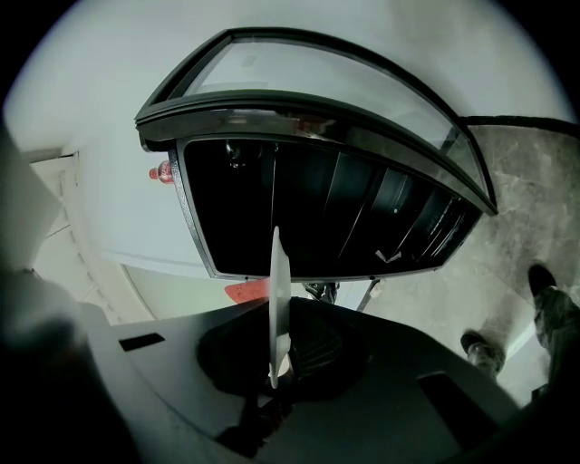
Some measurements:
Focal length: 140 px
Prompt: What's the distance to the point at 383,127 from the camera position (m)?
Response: 0.117 m from the camera.

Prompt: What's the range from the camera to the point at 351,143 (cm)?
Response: Roughly 14.8 cm.

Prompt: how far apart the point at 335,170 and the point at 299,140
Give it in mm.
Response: 369 mm

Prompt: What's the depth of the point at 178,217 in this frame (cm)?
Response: Maybe 62.0 cm.

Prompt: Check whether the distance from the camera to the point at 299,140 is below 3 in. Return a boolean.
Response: false

